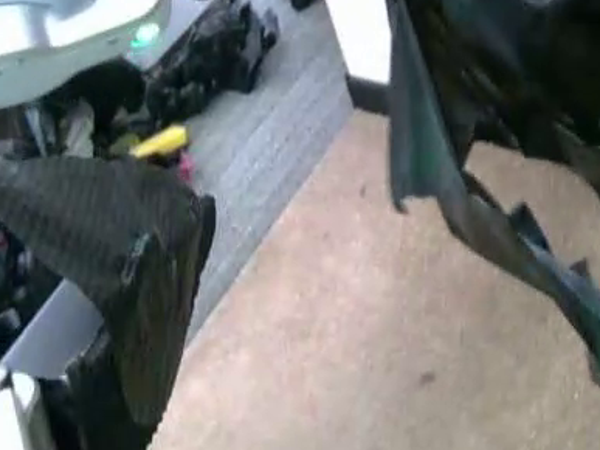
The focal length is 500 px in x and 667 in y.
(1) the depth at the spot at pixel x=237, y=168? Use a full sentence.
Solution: The estimated depth of the spot at pixel x=237, y=168 from the camera is 102 cm.
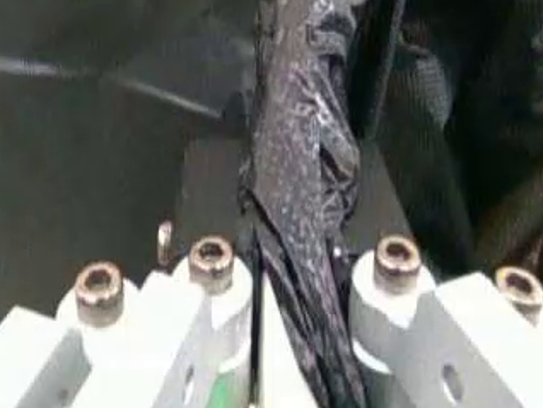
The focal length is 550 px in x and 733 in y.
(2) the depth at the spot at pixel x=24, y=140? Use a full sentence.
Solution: The estimated depth of the spot at pixel x=24, y=140 from the camera is 24 cm.
